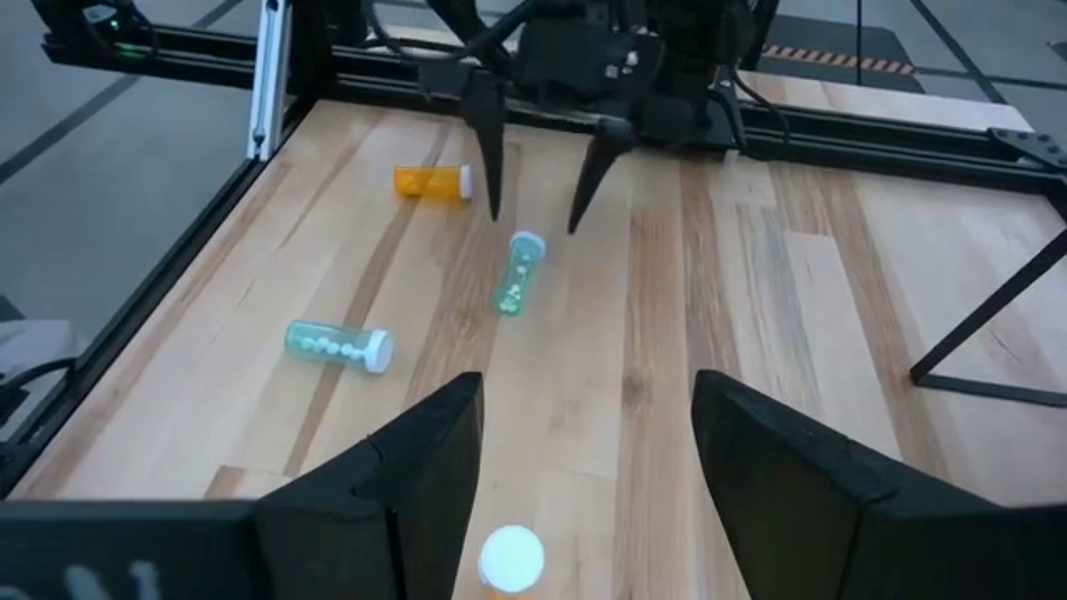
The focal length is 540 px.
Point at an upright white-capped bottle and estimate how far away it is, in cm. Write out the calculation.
Position in the image: (512, 559)
Edges: (479, 562), (544, 562)
Apparent size = 544 - 479 = 65 px
True size: about 2.7 cm
Depth = focal length * true size / apparent size = 540 * 2.7 / 65 = 22.4 cm
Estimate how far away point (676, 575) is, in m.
0.278
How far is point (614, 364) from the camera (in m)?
0.360
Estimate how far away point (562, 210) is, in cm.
45.7
